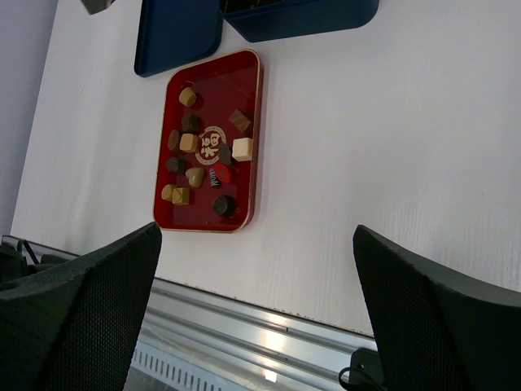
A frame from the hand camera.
From the camera's point of view, which way should the gripper move to get away from the tan square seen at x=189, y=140, right or left? Return JSON. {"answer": "right"}
Is nudging the tan square to the left in the camera frame the way to close the gap between it and the gripper? Return JSON. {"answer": "no"}
